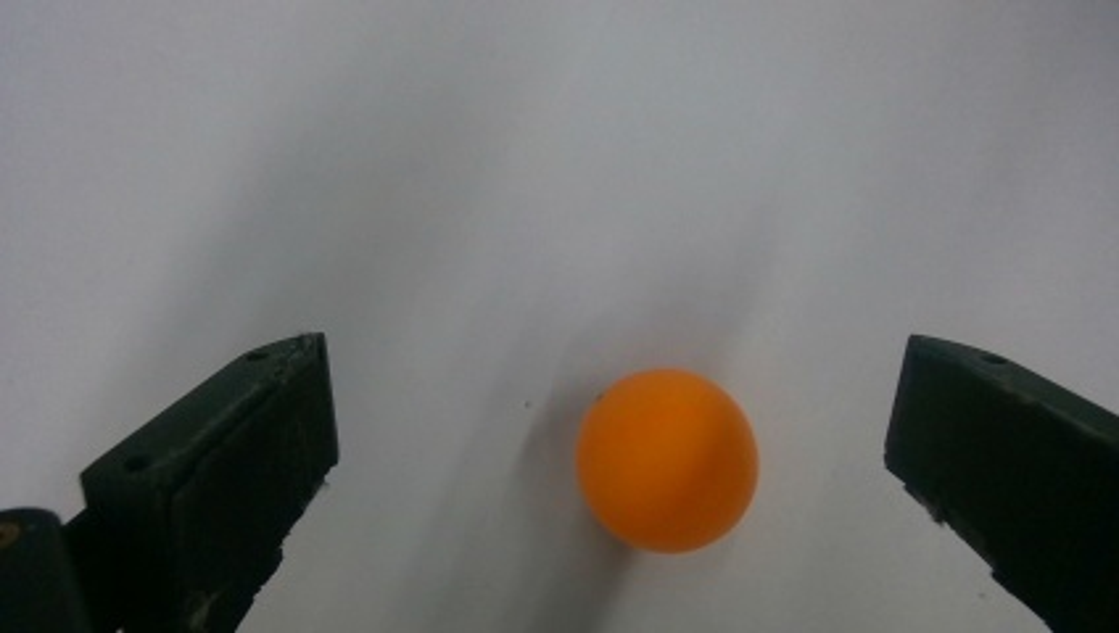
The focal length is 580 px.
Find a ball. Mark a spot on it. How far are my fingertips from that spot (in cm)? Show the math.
Where the fingertips would meet: pixel (608, 354), depth ~ 11.4 cm
Ball: pixel (666, 460), depth ~ 11.6 cm
Ahead = object depth - fingertip depth = 11.6 - 11.4 = 0.2 cm
Right of the fingertips ~ 1.2 cm
Down from the fingertips ~ 2.2 cm
Total distance = sqrt(ahead**2 + right**2 + down**2) = sqrt(0.2**2 + 1.2**2 + 2.2**2) = 2.5 cm
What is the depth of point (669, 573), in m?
0.150
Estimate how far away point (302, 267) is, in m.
0.164
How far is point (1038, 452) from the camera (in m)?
0.066
